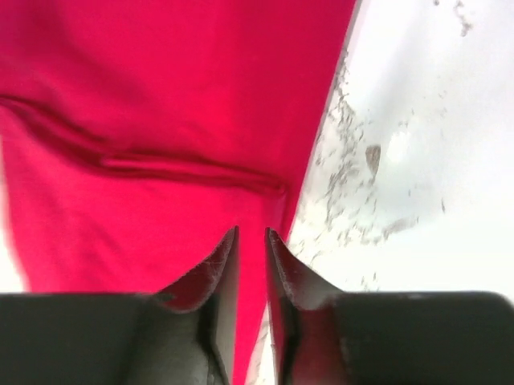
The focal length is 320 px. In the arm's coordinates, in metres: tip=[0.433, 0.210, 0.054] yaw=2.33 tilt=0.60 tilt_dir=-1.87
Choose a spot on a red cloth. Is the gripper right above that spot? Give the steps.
Red cloth: at (159, 120)
Going straight down, the gripper lands at: (270, 210)
Error right in the picture ≈ -0.066 m
Error up in the picture ≈ 0.049 m
Picture right, in the arm's axes = (cos(yaw), sin(yaw)) = (cos(2.33), sin(2.33)) = (-0.688, 0.725)
Picture up, in the arm's axes = (-sin(yaw), cos(yaw)) = (-0.725, -0.688)
Move = error right × picture right + error up × picture up = -0.066 × (-0.688, 0.725) + 0.049 × (-0.725, -0.688) = (0.010, -0.082) m
New position = tip + move = (0.433, 0.210) + (0.010, -0.082) = (0.443, 0.128) m
Distance to move = √(0.010² + (-0.082)²) = 0.083 m
Lined up (within 0.02 m)? 0.083 ≥ 0.02, so no
